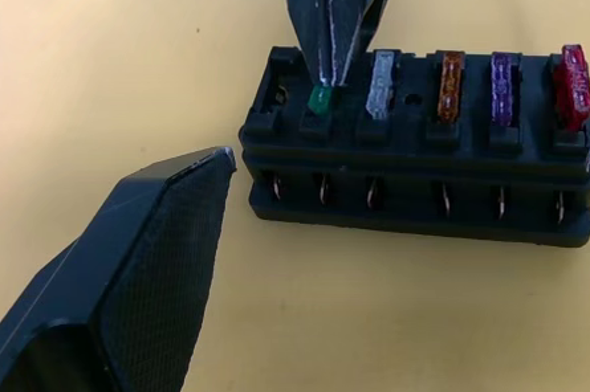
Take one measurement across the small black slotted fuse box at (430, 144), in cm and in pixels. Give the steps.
True span ~ 4.9 cm
Edge pixels: (430, 54), (430, 233)
Span in the image = 233 - 54 = 179 px
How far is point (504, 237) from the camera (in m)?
0.140
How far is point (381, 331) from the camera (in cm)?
13.2
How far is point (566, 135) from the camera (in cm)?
12.3
